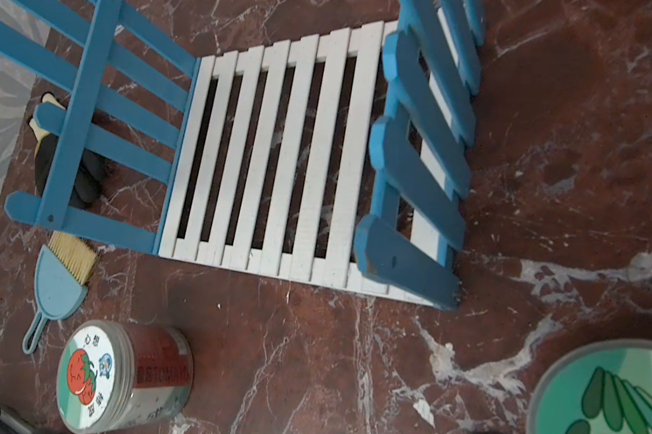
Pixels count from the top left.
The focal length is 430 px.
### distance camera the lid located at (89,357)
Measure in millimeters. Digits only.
358

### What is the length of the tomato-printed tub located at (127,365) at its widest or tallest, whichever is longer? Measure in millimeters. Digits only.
115

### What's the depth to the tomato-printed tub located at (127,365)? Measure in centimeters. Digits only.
34.1

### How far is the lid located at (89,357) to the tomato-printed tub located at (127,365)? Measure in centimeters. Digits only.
4.1

